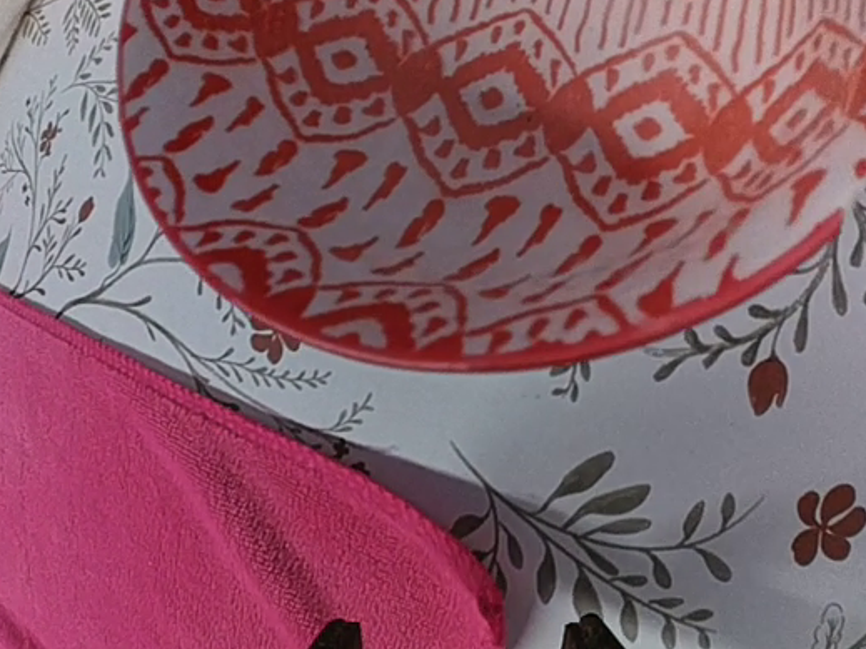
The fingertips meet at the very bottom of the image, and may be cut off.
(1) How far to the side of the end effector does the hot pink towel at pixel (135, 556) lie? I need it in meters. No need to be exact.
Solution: left 0.10 m
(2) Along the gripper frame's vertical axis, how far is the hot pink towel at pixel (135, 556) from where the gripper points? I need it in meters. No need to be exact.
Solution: down 0.04 m
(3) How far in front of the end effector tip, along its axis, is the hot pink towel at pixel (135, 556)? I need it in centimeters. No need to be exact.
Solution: ~5 cm
